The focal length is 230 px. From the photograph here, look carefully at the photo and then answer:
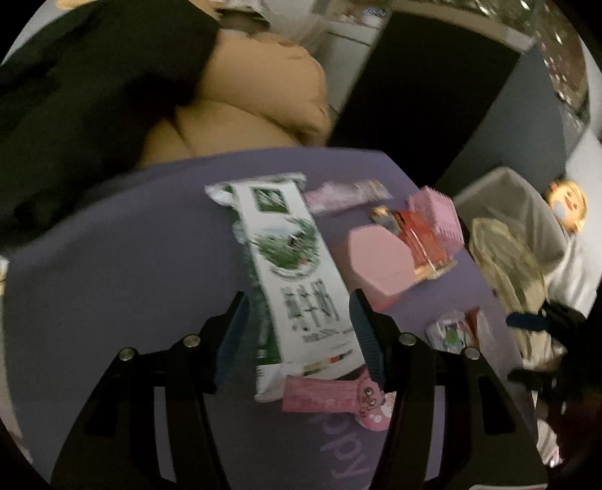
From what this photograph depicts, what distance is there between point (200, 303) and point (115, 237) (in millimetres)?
94

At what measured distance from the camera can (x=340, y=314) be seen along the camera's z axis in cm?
13.3

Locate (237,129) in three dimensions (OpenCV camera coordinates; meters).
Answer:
(-0.094, -0.172, 0.322)

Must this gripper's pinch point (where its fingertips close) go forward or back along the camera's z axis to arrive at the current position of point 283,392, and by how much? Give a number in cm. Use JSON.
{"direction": "back", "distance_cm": 3.0}

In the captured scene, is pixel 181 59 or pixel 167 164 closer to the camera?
pixel 167 164

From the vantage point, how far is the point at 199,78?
1.075 feet

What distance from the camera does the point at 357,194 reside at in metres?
0.226

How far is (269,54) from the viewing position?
0.971 ft

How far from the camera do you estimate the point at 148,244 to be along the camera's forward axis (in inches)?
5.94

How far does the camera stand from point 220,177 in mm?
207

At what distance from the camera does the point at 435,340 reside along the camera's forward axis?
15.6 centimetres

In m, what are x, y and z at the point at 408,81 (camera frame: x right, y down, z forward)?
(0.262, -0.380, 0.408)

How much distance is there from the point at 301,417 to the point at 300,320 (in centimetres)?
6.6

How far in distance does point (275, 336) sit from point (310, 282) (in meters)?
0.041

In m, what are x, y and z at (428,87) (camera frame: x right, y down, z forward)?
(0.280, -0.329, 0.356)

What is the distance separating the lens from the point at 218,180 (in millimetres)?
204

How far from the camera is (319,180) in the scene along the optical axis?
24.6cm

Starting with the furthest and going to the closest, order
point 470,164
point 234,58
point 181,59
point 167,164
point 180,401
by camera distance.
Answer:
point 470,164, point 234,58, point 181,59, point 167,164, point 180,401

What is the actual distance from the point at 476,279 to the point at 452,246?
0.228 ft

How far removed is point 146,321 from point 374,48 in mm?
795

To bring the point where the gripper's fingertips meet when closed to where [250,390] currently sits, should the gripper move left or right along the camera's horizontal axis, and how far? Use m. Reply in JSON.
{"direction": "left", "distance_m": 0.029}

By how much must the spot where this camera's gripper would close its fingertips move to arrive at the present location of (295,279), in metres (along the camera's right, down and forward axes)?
(-0.001, -0.011, 0.009)

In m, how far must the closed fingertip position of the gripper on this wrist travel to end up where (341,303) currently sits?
0.028

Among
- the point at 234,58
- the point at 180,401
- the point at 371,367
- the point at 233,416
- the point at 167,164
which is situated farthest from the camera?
the point at 234,58

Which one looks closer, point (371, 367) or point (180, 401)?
point (180, 401)

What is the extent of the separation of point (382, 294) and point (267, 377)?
3.62 inches

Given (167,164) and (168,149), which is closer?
(167,164)
